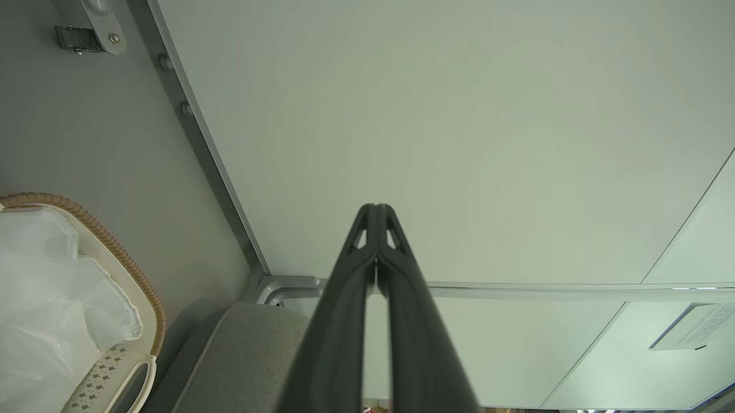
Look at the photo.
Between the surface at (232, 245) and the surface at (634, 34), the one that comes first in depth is the surface at (634, 34).
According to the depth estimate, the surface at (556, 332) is 90.5 centimetres from the camera.
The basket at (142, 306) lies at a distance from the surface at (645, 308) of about 120.1 centimetres.
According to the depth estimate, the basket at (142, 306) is 39.6 centimetres from the camera.
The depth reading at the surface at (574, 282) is 79.1 centimetres.
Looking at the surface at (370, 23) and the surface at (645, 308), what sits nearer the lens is the surface at (370, 23).
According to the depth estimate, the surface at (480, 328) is 93.8 centimetres from the camera.
